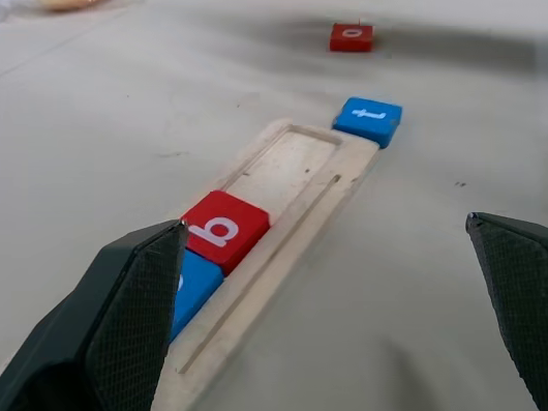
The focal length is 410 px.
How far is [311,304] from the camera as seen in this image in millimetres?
146

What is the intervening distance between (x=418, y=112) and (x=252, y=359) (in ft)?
0.57

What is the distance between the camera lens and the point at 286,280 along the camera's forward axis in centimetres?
15.5

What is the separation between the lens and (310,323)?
0.14 m

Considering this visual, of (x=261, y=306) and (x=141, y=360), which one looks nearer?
(x=141, y=360)

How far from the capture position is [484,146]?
0.21 meters

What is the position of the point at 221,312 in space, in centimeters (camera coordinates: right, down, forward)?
(-1.8, 3.7, 14.3)

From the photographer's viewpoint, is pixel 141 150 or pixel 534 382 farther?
pixel 141 150

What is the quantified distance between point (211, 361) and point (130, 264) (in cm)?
7.1

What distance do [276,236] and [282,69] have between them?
0.522 feet

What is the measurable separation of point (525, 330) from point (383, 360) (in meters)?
0.06

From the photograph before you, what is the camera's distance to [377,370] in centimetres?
12.6

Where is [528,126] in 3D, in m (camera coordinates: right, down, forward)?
(0.143, -0.044, 0.219)

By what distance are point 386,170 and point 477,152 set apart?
0.05 meters

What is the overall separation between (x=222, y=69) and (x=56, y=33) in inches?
7.58

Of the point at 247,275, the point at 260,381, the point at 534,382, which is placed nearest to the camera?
the point at 534,382

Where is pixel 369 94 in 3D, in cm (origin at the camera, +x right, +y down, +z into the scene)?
(6.0, -7.0, 25.2)

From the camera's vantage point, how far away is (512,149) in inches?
8.07

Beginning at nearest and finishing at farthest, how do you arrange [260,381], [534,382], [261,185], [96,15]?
[534,382], [260,381], [261,185], [96,15]

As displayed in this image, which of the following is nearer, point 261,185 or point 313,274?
point 313,274

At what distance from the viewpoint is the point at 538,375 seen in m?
0.07

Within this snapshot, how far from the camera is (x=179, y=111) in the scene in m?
0.25

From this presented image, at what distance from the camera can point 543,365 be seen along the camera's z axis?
0.07 meters
